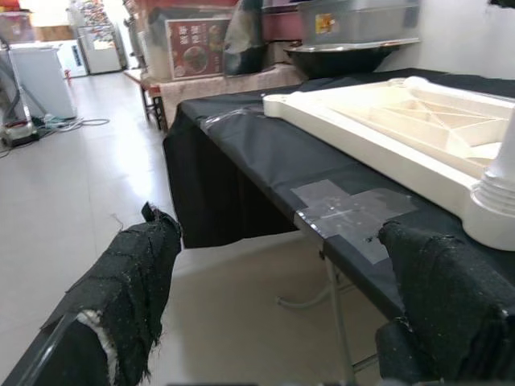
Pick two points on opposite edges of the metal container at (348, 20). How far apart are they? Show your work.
True size ≈ 38.1 cm
Edge pixels: (302, 23), (417, 18)
Size in pixels = sqrt((417 - 302)^2 + (23 - 18)^2) = 115 px
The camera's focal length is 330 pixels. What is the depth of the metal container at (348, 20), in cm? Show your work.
Depth = focal length * true size / size in pixels = 330 * 38.1 / 115 = 109.3 cm
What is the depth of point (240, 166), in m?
0.523
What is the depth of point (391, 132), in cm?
48.1
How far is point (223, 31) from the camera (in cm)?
119.7
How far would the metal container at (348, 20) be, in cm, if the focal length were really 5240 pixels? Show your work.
Depth = focal length * true size / size in pixels = 5240 * 38.1 / 115 = 1736.0 cm
